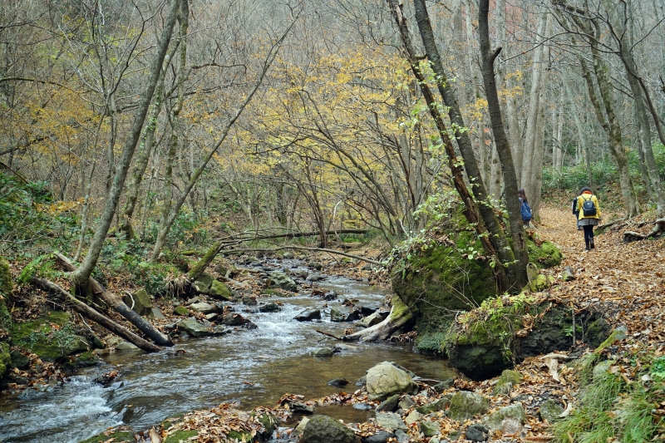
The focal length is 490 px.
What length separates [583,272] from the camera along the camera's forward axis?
8.50m

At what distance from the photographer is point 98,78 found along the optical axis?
13648mm

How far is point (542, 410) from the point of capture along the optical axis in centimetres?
493

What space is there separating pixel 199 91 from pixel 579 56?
1146 cm

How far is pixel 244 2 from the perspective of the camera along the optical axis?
1845 cm

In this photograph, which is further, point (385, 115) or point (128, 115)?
point (128, 115)

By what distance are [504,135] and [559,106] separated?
33.8 m

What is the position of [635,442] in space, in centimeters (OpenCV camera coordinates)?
(226, 165, 366)

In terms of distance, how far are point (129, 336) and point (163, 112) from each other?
1254 cm

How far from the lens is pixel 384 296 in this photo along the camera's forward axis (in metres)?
14.2

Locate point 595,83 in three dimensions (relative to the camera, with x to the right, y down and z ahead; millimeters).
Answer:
(14549, -7631, 27156)

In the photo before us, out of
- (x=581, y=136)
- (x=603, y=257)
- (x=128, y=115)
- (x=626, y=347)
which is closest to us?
(x=626, y=347)

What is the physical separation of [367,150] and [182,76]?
249 inches

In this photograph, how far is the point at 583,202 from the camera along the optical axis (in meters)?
11.9

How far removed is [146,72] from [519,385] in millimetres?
19244

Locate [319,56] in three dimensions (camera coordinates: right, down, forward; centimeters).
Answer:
(-42, -539, 1599)

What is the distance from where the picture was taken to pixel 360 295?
14352mm

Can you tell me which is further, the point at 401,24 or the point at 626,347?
the point at 401,24

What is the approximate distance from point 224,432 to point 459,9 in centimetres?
1727

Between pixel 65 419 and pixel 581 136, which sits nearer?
pixel 65 419

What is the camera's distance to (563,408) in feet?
16.1

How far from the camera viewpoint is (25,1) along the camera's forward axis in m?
14.1

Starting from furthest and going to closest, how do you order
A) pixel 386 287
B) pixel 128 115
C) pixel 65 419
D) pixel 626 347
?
1. pixel 128 115
2. pixel 386 287
3. pixel 65 419
4. pixel 626 347
